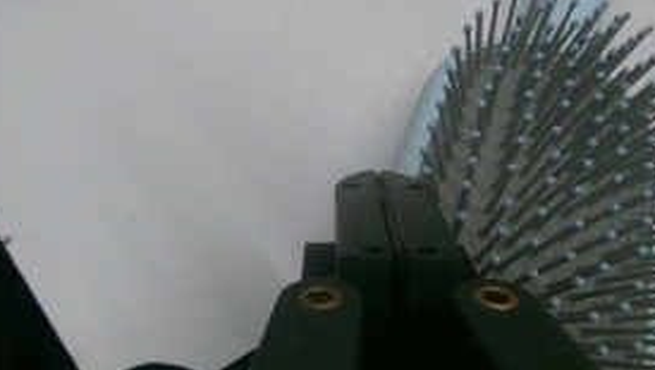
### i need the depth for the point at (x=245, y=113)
about 15.6 cm

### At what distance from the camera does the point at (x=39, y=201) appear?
about 13.6 cm

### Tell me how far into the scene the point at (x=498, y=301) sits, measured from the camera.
about 7.2 cm

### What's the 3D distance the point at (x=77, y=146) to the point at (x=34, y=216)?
about 2.3 cm

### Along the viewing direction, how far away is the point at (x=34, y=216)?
about 13.3 cm

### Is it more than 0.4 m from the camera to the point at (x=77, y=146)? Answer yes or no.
no

